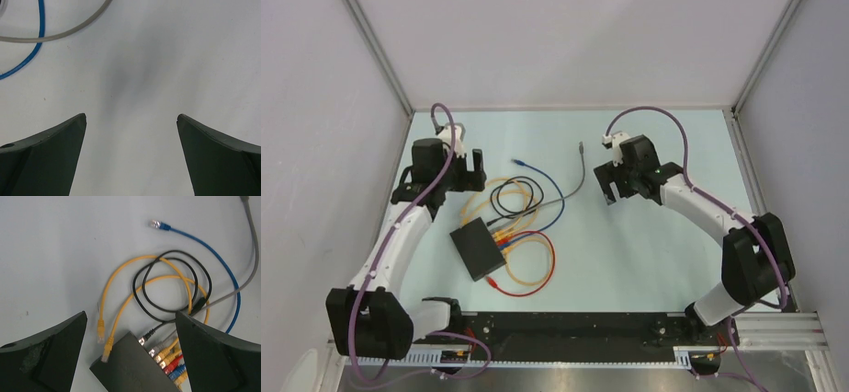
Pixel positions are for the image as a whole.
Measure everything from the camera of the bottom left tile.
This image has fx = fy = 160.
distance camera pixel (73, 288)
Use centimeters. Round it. Pixel (73, 288) sits about 31 centimeters away.
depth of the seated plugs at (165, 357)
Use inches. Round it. That's 12 inches.
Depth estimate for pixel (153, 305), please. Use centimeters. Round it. I'd estimate 31 centimeters.
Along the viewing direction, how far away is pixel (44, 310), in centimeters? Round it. Maybe 30 centimeters.
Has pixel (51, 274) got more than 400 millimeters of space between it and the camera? Nope.
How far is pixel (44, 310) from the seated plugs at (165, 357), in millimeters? Straight line: 247 millimeters.
